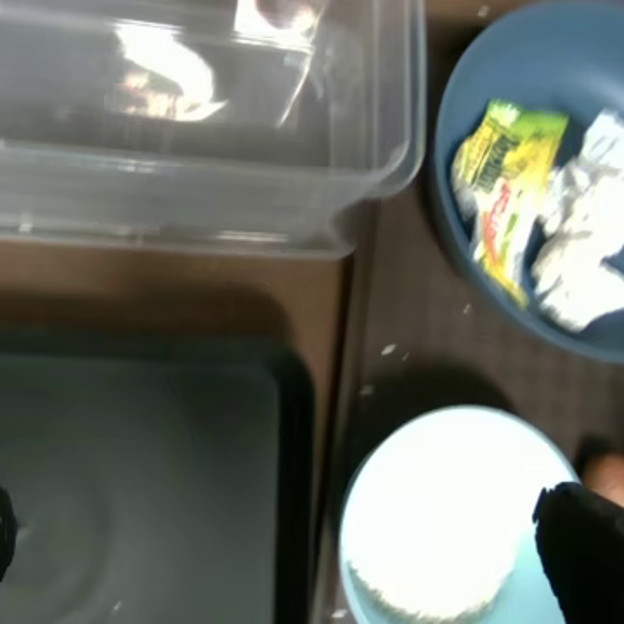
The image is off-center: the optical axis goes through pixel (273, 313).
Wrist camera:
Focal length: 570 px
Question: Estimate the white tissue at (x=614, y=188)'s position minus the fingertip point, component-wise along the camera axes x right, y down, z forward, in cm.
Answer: [18.6, -10.2, 20.9]

